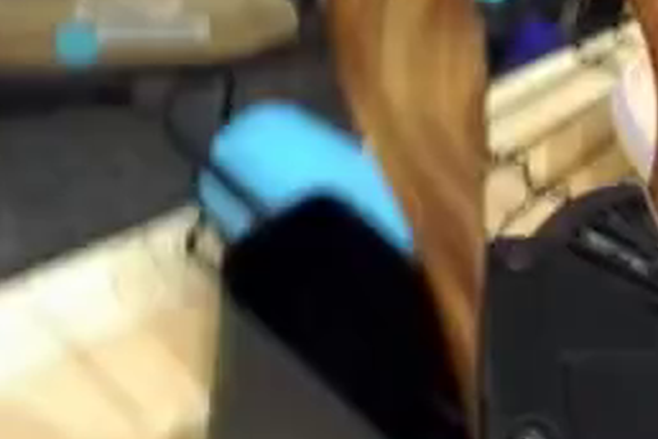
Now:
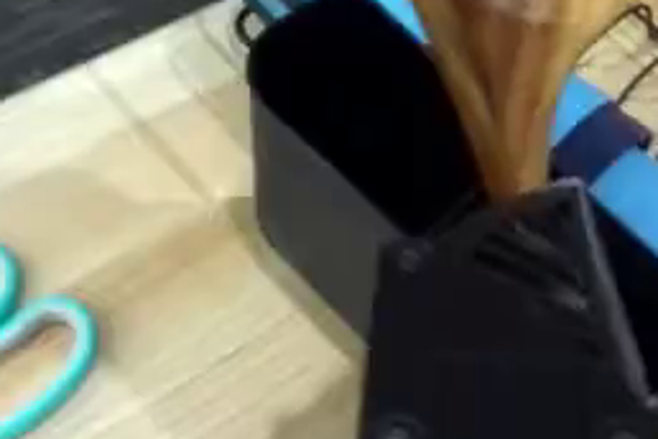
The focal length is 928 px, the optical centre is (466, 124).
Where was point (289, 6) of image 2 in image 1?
[258, 217]
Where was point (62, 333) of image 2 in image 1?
out of view
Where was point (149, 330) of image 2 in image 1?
out of view
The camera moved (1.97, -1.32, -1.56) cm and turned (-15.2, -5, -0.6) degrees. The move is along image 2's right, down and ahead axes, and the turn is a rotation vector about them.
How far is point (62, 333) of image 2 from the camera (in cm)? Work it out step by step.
Match in image 1: out of view, so can't triangulate
Depth by eye ≈ 33.7 cm
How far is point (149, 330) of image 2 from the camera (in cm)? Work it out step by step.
Match in image 1: out of view, so can't triangulate
Depth by eye ≈ 34.8 cm
